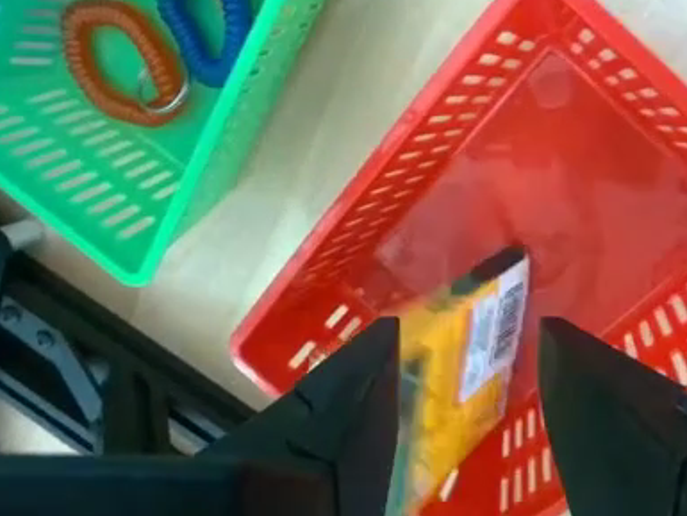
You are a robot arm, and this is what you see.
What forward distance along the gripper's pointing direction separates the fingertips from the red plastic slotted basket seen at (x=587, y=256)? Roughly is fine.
~9 centimeters
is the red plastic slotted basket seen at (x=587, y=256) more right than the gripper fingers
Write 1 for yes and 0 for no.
1
